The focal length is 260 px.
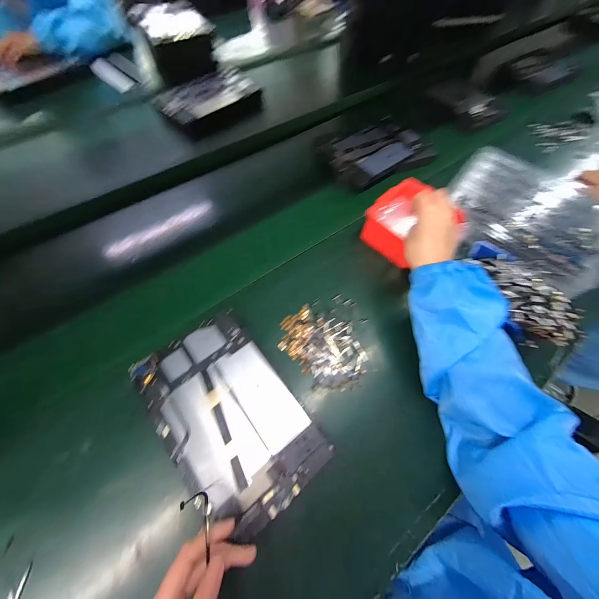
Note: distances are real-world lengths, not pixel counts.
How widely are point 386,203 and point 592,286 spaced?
1.147 ft

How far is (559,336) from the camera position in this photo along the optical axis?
0.34m

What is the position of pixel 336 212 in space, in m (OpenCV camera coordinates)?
(0.072, -0.171, 0.508)

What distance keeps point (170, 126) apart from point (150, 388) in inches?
24.47

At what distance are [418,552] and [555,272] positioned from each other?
450 mm

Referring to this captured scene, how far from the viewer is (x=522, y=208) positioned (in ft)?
1.55

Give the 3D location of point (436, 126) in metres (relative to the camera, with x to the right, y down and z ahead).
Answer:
(0.375, -0.474, 0.705)

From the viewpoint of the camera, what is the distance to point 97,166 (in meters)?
1.08

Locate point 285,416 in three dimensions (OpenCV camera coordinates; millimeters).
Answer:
(-18, 143, 316)

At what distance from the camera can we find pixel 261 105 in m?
0.69

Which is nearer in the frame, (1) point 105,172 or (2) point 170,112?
(2) point 170,112

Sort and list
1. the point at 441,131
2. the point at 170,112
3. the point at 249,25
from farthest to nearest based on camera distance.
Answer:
the point at 249,25 > the point at 441,131 > the point at 170,112

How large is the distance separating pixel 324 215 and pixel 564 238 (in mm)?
416

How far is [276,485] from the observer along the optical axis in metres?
0.28

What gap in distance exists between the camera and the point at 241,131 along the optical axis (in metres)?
0.70

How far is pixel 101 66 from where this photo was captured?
0.68 m

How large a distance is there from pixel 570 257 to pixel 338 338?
1.352ft

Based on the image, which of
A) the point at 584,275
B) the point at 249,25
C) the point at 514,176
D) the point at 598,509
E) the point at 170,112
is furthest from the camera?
the point at 249,25

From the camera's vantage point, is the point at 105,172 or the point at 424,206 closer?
the point at 424,206

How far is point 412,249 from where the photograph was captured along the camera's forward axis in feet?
1.17

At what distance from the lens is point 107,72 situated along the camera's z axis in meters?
0.67

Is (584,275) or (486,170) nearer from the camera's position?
(584,275)

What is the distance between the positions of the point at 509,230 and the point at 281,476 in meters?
0.53
